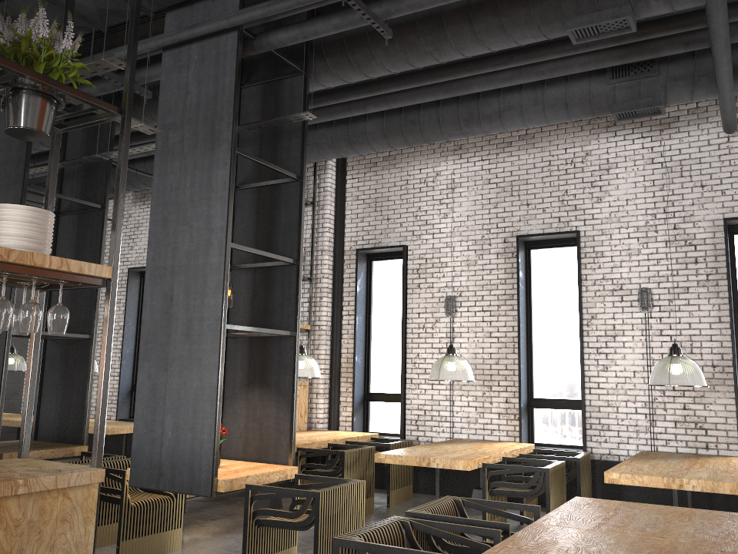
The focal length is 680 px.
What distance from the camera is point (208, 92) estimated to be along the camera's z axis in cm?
548

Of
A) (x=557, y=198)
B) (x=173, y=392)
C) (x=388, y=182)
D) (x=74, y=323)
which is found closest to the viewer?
(x=173, y=392)

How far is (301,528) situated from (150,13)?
14.3ft

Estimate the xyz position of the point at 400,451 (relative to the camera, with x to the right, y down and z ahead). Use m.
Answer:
(0.32, 1.78, 6.99)

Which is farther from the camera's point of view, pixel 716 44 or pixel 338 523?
pixel 716 44

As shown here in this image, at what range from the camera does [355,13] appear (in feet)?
17.0

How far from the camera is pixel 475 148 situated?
9.36 m

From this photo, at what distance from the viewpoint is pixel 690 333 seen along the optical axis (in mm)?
7727

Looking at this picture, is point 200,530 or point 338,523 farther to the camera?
point 200,530

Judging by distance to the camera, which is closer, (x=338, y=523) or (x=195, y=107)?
(x=338, y=523)

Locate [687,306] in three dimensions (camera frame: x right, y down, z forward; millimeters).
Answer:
(3643, 334, 7776)

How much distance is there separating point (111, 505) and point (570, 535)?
14.2 feet

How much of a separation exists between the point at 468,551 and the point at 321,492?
118cm

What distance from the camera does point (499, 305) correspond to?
29.2 feet

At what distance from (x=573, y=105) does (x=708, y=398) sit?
3.56 metres

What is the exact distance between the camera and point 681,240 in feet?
25.9

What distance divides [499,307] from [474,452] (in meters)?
2.39

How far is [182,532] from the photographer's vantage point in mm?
6593

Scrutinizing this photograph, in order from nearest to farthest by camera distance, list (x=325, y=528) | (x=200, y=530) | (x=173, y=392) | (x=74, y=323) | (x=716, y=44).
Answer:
(x=325, y=528)
(x=173, y=392)
(x=716, y=44)
(x=200, y=530)
(x=74, y=323)

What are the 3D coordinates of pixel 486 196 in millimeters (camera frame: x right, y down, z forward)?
(1592, -1093, 9182)

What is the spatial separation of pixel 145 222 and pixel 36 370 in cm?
908

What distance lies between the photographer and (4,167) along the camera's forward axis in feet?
22.1

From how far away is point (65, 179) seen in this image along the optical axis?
784 cm
